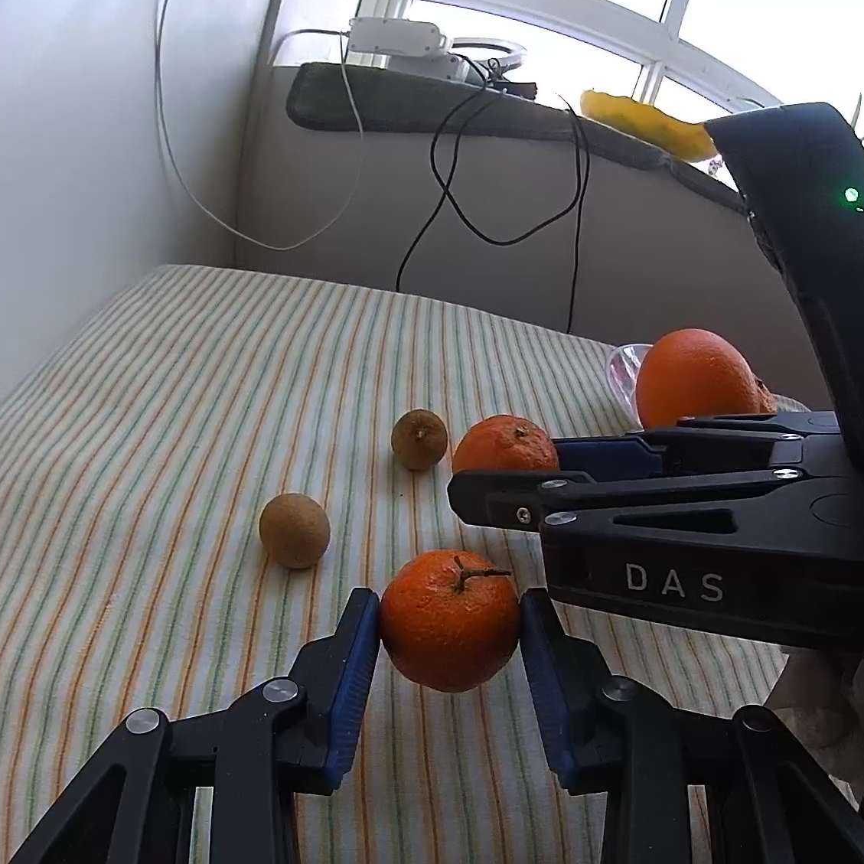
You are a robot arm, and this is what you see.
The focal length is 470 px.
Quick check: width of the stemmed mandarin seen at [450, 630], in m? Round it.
0.03 m
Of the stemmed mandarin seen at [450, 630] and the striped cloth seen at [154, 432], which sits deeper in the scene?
The striped cloth
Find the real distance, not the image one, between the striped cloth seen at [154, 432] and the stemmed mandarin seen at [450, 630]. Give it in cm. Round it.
17 cm
